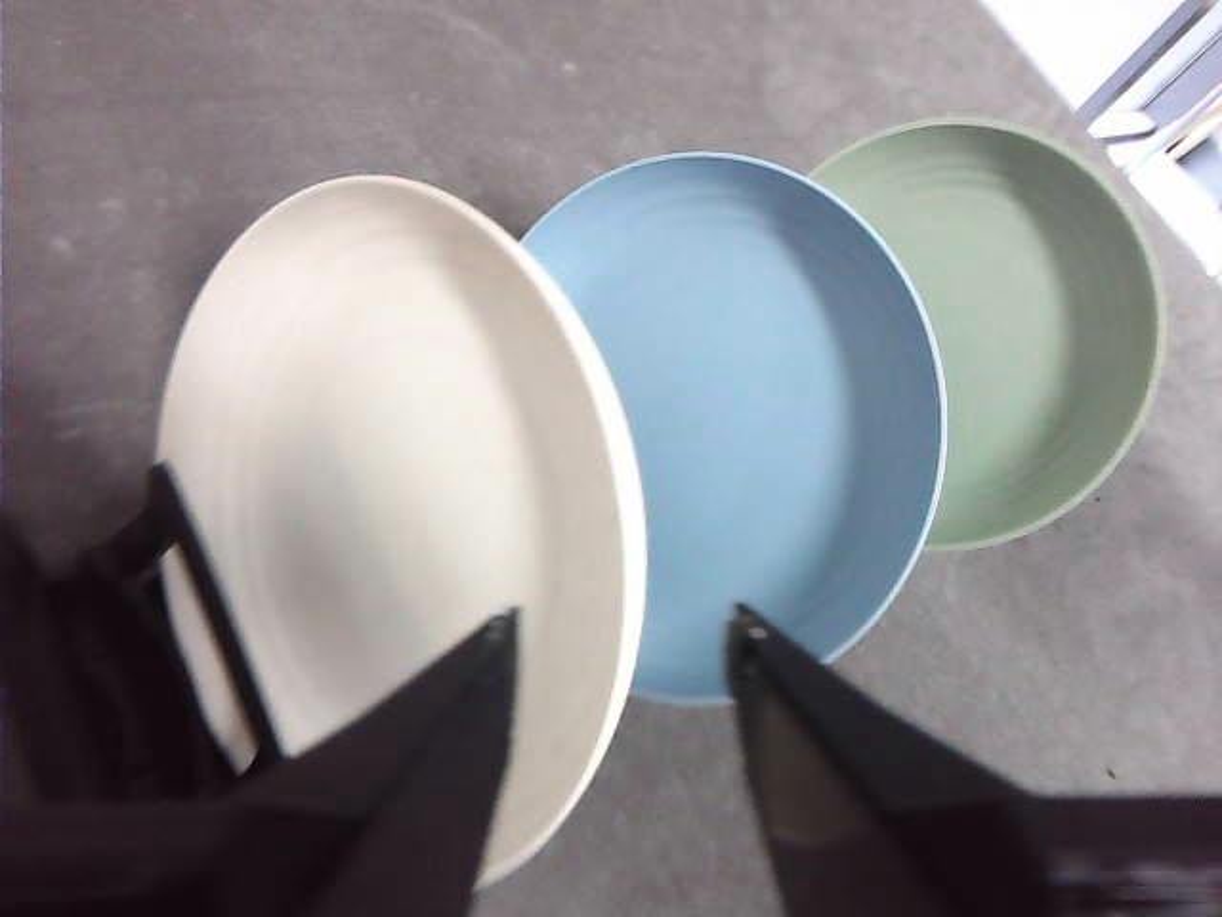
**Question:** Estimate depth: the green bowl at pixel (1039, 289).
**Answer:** 0.390 m

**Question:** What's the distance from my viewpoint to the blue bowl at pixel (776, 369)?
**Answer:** 0.324 m

